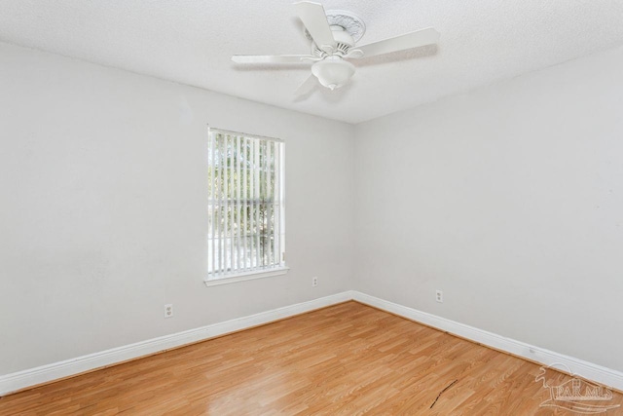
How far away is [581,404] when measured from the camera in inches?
82.1

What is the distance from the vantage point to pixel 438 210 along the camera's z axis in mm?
3373

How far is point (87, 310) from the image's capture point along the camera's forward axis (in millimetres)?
2504

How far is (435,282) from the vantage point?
3389 mm

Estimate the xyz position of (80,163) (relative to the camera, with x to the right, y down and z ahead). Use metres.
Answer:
(-1.87, -0.36, 2.48)

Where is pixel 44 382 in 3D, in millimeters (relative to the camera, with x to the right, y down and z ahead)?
(-2007, 1309, 2311)

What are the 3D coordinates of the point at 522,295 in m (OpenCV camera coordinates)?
(1.87, 0.78, 2.72)

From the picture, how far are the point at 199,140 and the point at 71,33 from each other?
1.21 metres

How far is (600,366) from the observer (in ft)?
7.57

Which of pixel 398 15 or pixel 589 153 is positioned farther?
pixel 589 153

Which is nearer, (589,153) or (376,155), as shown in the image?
(589,153)

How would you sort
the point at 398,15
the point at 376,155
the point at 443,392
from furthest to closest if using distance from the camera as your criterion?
the point at 376,155 > the point at 443,392 > the point at 398,15

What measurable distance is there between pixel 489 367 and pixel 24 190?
388 cm

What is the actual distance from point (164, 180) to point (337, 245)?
2.31 metres

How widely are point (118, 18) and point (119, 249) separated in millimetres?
1758

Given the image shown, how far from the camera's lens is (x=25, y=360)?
2273 millimetres

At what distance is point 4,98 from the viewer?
2213mm

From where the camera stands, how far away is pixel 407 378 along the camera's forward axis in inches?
94.5

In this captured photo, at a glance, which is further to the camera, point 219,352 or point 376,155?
point 376,155

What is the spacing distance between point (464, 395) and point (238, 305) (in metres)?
2.21

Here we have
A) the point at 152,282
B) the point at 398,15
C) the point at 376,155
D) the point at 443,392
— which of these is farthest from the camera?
the point at 376,155

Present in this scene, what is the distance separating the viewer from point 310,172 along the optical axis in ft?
12.8

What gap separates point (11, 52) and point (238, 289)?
269 centimetres
